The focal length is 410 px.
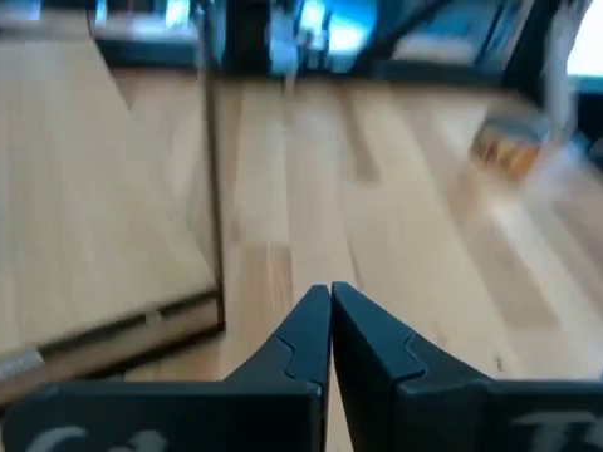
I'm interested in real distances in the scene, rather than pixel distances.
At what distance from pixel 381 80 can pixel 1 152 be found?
42.2cm

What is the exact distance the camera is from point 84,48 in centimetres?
42.4

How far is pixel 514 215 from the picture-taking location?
1.167 feet

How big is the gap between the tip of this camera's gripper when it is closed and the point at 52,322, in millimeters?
144

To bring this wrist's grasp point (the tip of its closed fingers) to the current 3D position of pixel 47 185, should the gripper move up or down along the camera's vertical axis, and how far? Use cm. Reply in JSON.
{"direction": "up", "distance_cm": 4.6}

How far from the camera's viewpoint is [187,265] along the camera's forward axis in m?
0.217

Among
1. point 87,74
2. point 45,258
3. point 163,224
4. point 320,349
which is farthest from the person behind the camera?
point 87,74

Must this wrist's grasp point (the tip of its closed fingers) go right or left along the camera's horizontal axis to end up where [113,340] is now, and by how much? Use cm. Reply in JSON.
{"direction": "left", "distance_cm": 9.8}

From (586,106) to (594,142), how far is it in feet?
0.217

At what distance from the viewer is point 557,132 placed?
1.549 feet

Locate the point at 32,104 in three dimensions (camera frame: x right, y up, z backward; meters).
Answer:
(-0.220, 0.099, -0.324)

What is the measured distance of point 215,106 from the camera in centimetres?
43.7

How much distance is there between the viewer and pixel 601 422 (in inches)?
1.44

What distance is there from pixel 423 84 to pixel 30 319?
1.663ft

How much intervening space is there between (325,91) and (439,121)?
0.458 ft

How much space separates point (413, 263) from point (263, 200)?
0.422ft

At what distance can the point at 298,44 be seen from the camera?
52.2cm

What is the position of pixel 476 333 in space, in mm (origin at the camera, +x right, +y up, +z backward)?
(111, -68, -260)

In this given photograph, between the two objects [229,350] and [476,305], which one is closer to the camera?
[229,350]

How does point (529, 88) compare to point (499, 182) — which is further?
point (529, 88)

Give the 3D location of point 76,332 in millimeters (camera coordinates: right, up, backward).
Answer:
(-103, -48, -181)

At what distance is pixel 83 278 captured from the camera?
0.665 ft

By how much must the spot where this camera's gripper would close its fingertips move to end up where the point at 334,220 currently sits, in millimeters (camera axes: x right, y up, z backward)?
(19, 25, -216)

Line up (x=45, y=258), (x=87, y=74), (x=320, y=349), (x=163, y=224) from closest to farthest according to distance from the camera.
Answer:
1. (x=320, y=349)
2. (x=45, y=258)
3. (x=163, y=224)
4. (x=87, y=74)

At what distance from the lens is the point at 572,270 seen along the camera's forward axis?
312 millimetres

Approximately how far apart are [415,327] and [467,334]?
34 mm
